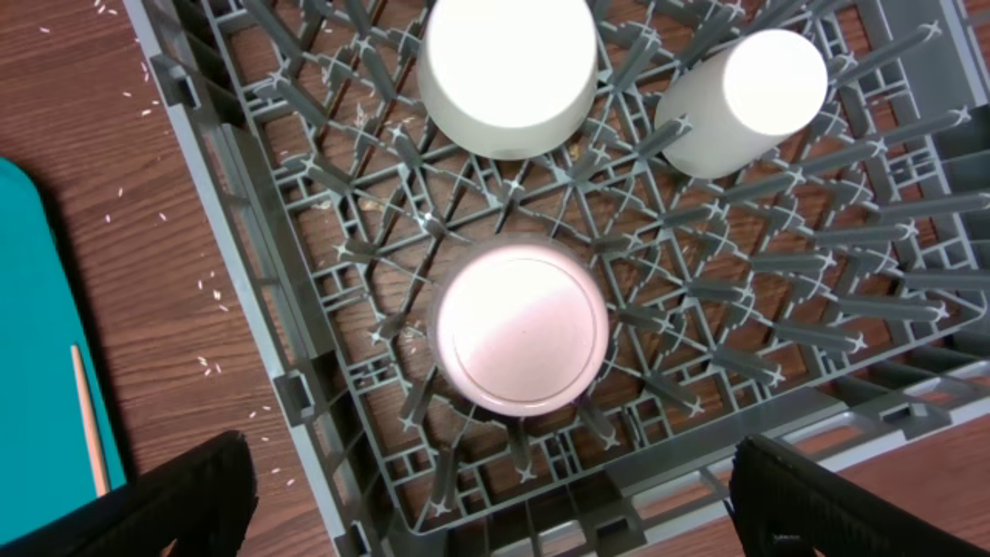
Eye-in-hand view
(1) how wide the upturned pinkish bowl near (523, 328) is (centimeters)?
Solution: 10.5 cm.
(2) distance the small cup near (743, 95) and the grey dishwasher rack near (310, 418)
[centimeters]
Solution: 29.5 cm.
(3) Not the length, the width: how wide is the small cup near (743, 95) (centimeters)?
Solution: 6.1 cm.
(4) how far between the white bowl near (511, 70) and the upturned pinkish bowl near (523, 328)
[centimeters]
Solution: 14.5 cm.
